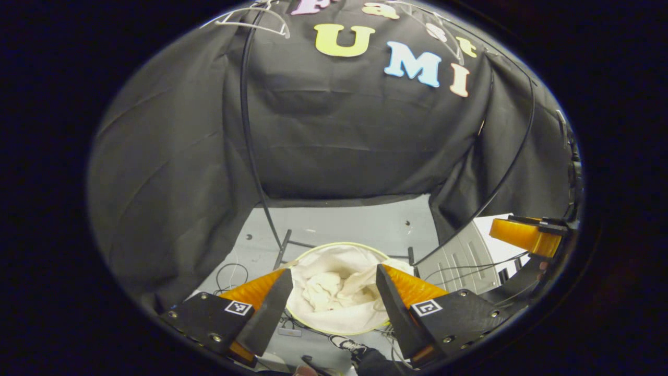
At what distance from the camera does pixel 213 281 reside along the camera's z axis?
2.345ft

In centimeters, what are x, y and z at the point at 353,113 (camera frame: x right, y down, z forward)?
(10.3, -47.2, 80.3)

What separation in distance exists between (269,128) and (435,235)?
55.54 inches

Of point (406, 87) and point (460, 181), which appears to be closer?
point (406, 87)

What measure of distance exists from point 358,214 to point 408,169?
52.5cm

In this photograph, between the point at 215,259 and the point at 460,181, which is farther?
the point at 460,181

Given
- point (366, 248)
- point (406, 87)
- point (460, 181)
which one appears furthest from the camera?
point (460, 181)

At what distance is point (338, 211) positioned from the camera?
1.186m

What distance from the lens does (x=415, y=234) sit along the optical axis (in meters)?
1.082

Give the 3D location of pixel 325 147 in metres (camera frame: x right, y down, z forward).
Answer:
(-0.052, -0.282, 0.933)

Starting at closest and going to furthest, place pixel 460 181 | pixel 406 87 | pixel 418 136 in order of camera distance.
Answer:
pixel 406 87
pixel 418 136
pixel 460 181

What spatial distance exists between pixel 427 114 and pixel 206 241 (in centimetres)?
157.2

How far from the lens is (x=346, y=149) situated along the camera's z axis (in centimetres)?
95.5

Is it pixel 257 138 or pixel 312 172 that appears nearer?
pixel 257 138

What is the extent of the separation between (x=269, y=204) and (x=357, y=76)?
109.8 cm

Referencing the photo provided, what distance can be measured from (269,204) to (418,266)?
1117 millimetres

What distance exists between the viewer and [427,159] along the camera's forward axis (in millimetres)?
1063

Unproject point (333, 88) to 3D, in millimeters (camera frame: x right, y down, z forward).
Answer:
(-6, -590, 702)

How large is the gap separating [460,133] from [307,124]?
1085 millimetres

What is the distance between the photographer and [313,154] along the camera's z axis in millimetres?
958

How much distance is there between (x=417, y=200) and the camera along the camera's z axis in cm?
133.6

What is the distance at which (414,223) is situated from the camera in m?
1.156

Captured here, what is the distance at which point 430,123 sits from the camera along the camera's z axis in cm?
85.9
